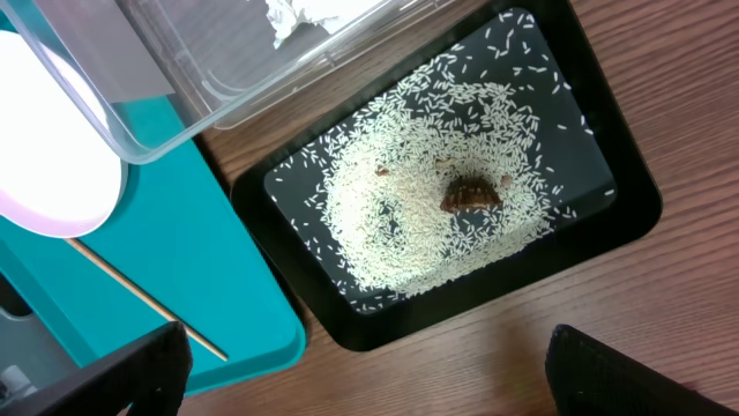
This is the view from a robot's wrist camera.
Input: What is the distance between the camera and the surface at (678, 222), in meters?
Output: Roughly 0.283 meters.
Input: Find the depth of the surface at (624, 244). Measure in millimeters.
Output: Roughly 260 millimeters.
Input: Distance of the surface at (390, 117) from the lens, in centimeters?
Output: Roughly 29.0 centimeters.
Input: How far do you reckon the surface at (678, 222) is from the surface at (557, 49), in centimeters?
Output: Roughly 16.4 centimeters.
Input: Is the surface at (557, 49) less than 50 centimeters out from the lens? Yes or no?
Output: Yes.
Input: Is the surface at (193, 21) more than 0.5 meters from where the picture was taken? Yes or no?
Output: No.
